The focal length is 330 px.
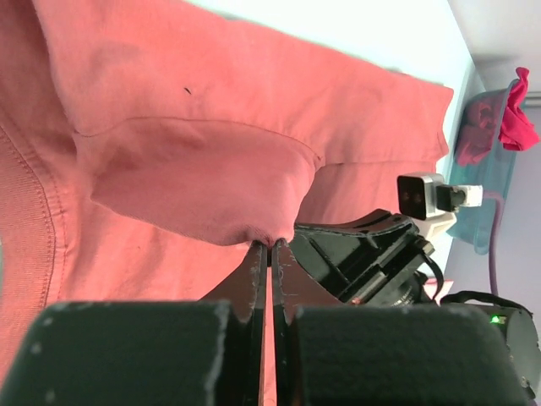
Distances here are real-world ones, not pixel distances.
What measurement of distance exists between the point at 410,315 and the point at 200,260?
231 mm

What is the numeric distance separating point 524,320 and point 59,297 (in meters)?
0.336

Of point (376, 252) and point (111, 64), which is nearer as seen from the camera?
point (111, 64)

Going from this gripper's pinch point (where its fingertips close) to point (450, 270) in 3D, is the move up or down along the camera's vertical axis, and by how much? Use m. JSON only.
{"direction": "down", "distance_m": 0.149}

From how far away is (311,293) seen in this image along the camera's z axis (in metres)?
0.085

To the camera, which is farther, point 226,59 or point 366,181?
point 366,181

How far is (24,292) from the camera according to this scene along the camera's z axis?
0.174 metres

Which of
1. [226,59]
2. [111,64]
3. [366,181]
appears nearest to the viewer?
[111,64]

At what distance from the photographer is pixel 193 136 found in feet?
0.735

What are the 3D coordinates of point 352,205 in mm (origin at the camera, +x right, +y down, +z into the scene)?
(98, 0, 412)

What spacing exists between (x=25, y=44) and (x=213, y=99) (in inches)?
4.17

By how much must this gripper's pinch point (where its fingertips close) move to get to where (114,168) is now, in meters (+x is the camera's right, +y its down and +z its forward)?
(-0.091, -0.039, 0.042)

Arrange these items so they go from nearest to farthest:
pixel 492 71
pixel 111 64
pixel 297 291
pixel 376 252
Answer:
pixel 297 291 < pixel 111 64 < pixel 376 252 < pixel 492 71

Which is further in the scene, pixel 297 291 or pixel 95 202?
pixel 95 202

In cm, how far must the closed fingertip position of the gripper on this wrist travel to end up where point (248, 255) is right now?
3.0

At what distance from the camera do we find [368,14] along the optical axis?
358 mm

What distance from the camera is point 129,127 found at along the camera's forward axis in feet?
0.627

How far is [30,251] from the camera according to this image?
0.565 ft

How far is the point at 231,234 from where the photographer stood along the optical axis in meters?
0.145

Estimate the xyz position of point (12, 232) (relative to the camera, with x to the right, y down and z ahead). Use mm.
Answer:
(-132, 13, 165)

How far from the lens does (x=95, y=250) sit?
19.0 cm

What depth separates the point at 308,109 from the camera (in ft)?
1.009

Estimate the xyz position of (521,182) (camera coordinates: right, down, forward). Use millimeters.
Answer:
(596, -56, 784)

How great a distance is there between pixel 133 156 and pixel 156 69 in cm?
5.3

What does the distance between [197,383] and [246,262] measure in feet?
0.266

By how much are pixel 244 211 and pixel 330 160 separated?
21.7 centimetres

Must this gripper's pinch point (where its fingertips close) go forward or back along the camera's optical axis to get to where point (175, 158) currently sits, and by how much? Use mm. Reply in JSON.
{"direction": "forward", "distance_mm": 67}
